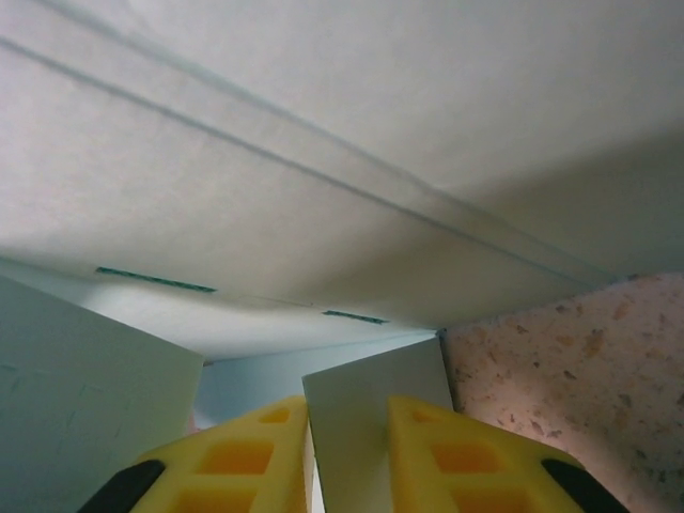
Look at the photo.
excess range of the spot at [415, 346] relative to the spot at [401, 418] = 29 millimeters
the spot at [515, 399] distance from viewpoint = 102 millimeters
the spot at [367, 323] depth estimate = 110 millimeters
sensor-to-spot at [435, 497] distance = 54 millimeters
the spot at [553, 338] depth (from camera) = 95 millimeters
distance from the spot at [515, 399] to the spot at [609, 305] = 32 millimeters
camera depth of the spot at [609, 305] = 87 millimeters
